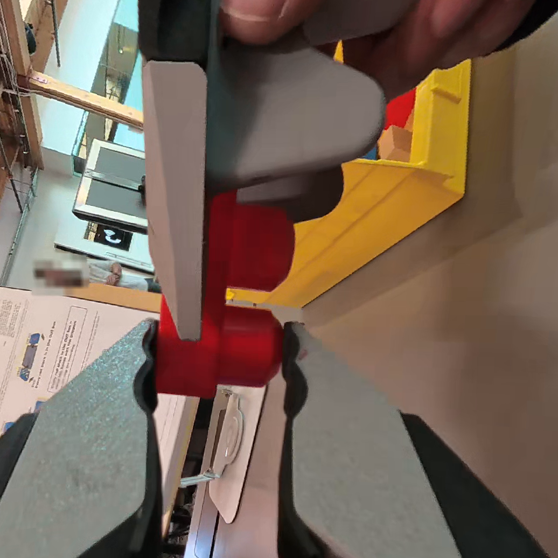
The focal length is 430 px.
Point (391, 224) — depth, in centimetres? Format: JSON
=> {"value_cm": 37.6}
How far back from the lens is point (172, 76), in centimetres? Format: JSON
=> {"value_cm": 10.6}
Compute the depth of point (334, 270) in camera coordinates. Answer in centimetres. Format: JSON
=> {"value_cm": 45.6}
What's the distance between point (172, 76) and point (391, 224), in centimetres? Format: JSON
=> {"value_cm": 29.2}
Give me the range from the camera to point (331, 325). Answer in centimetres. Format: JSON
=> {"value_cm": 47.2}
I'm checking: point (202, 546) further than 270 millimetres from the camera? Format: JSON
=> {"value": true}
